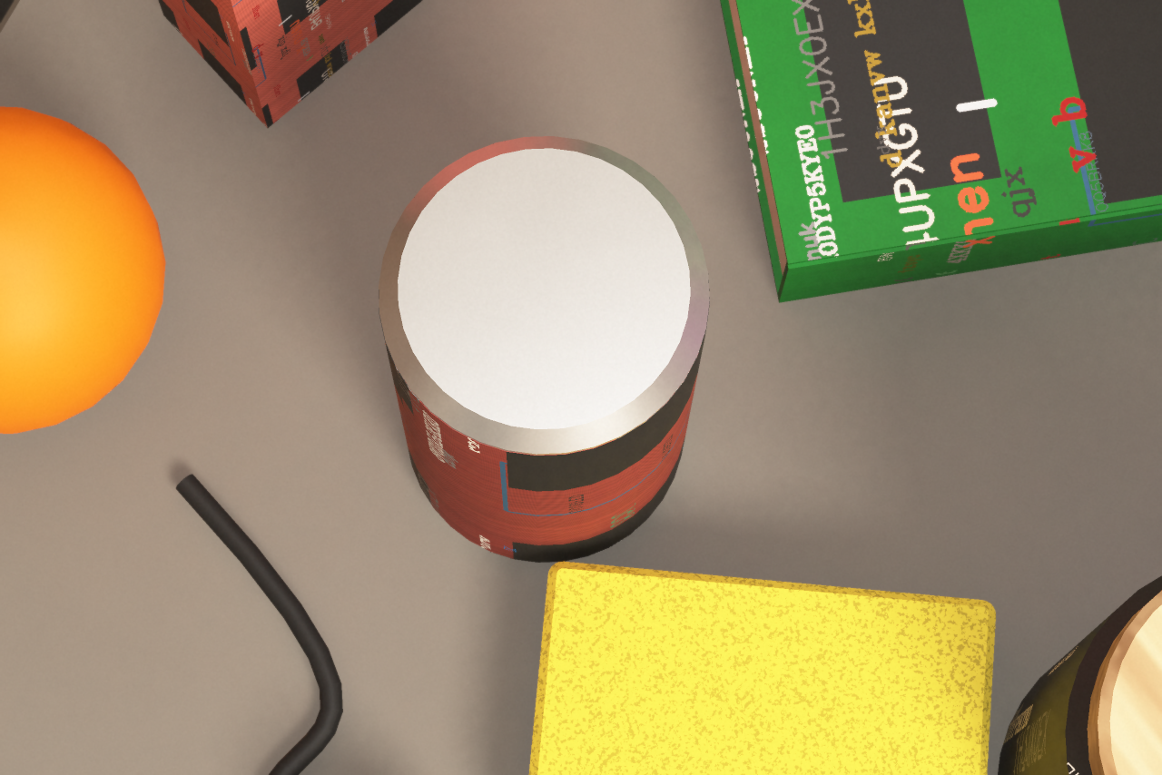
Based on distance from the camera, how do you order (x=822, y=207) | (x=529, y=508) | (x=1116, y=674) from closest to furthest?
(x=1116, y=674)
(x=529, y=508)
(x=822, y=207)

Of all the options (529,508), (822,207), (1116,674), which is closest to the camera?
(1116,674)

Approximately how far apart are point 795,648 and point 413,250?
0.14 meters

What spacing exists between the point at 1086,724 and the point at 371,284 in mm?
217

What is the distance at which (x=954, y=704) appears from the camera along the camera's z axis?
0.64 meters

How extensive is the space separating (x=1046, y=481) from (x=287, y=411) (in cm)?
18.2

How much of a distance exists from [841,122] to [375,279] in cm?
11.9

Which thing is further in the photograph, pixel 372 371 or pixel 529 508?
pixel 372 371

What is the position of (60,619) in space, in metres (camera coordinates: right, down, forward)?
(-0.122, 0.054, 0.669)

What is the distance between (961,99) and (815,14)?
0.04 meters

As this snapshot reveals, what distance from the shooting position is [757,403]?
684 millimetres

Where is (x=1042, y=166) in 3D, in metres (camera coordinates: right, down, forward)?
(0.108, -0.052, 0.668)

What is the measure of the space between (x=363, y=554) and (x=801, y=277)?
122mm

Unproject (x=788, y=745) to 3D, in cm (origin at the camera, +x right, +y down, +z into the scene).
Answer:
(4.6, 8.0, 63.7)

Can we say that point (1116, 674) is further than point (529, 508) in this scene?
No

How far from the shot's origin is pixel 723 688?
2.101 feet

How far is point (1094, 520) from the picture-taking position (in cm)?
67.7

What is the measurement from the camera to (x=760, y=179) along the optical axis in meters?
0.70

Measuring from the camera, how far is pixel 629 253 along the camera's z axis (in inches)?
22.24

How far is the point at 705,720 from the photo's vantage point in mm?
639

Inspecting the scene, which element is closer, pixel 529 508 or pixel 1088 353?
pixel 529 508

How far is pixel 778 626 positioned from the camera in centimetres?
64.4

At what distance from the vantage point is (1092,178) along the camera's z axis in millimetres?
667
